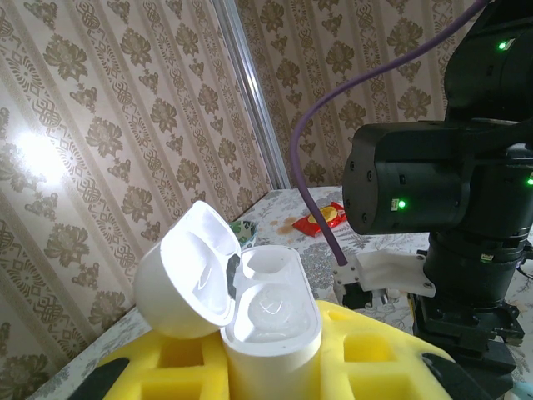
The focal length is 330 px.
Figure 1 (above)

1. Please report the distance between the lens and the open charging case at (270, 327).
0.070 m
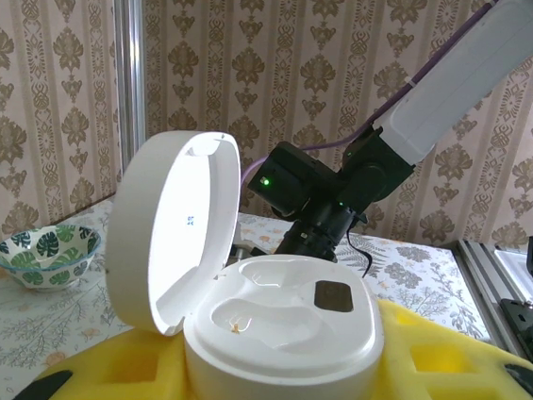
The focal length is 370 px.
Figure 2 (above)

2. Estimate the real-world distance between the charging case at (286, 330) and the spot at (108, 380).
0.034 m
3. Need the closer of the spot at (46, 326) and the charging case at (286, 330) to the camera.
the charging case at (286, 330)
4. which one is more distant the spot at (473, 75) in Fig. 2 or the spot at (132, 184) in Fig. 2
the spot at (473, 75) in Fig. 2
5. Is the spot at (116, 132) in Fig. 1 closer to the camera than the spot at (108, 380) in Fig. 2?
no
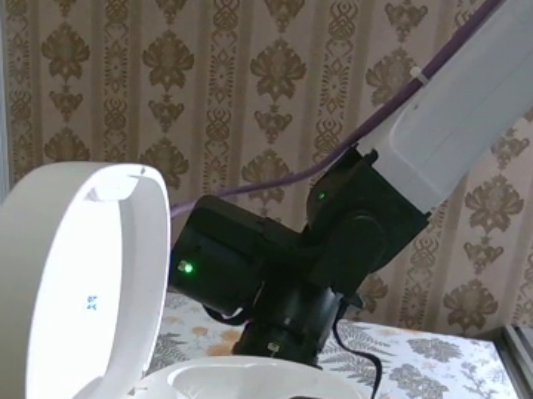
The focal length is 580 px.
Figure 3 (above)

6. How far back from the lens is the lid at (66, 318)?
0.079 m
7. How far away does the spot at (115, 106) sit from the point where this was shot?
0.768 m
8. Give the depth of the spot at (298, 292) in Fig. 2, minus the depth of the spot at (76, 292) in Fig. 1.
-0.442 m
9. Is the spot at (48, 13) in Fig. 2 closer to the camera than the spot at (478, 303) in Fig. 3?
yes
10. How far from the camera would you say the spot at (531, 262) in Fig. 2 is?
0.431 m
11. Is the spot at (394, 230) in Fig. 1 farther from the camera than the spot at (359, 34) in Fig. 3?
no
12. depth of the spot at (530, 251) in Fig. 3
0.729 m
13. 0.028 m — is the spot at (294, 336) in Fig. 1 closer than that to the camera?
no
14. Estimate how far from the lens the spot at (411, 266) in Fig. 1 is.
0.261 m
